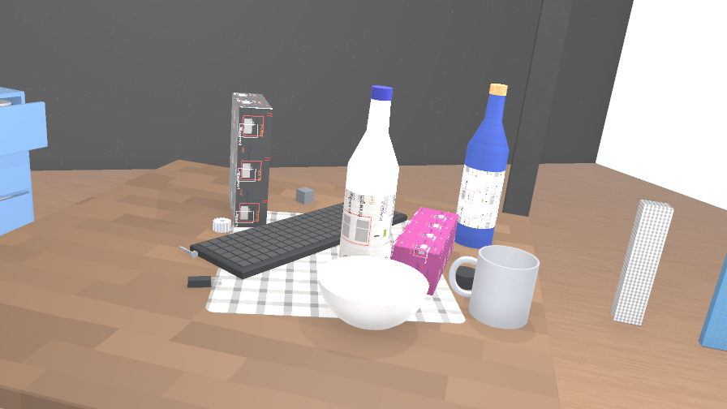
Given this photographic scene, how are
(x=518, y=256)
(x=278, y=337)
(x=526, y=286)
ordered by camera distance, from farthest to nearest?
(x=518, y=256)
(x=526, y=286)
(x=278, y=337)

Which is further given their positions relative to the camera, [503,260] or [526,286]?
[503,260]

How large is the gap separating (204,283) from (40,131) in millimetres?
1028

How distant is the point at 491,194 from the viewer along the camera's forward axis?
1.075 m

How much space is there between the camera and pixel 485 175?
1062 mm

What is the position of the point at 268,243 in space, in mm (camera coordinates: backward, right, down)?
(-984, -158, 64)

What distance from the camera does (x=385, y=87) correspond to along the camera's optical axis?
83.7cm

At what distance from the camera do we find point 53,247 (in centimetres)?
92.3

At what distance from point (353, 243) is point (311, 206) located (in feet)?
1.248

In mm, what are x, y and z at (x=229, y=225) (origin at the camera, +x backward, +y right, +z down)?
(-1056, -241, 37)

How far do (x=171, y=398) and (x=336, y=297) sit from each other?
0.743ft

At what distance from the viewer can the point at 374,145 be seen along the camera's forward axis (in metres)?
0.837

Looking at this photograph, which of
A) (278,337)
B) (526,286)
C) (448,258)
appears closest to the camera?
(278,337)

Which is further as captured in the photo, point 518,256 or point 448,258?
point 448,258

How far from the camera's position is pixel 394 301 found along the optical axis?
84.2cm

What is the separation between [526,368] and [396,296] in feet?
0.675

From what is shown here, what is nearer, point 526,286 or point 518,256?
point 526,286

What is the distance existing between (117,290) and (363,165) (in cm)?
38.3

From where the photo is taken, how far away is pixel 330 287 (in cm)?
82.7

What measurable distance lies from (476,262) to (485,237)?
0.267 meters

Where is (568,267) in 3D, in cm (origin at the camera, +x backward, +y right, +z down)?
(-266.0, 92.7, 28.5)

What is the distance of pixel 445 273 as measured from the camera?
982 millimetres

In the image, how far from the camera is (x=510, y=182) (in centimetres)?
271.5
